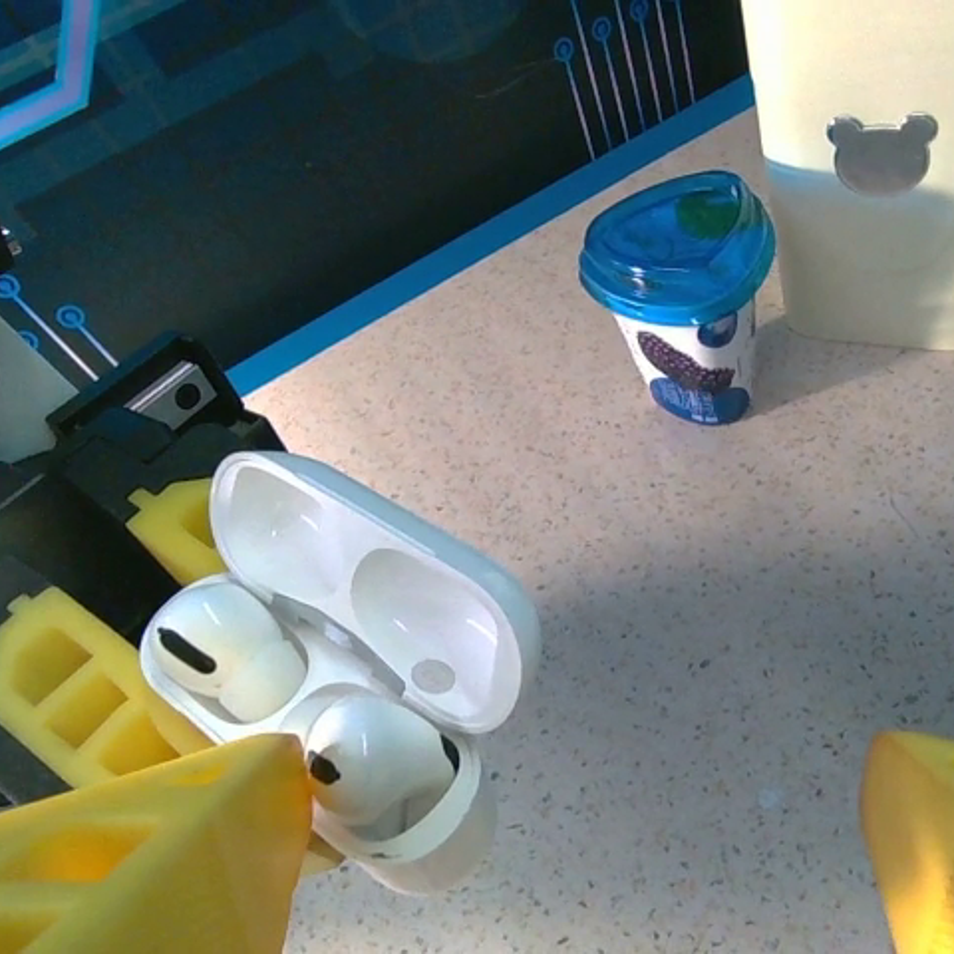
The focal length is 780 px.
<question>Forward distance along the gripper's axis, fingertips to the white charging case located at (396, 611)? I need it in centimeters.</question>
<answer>Around 2 centimetres</answer>
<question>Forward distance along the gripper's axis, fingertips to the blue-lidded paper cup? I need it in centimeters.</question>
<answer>Around 31 centimetres</answer>
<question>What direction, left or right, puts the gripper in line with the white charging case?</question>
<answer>Left</answer>
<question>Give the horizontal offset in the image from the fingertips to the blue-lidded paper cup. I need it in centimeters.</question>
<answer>5 centimetres to the right</answer>
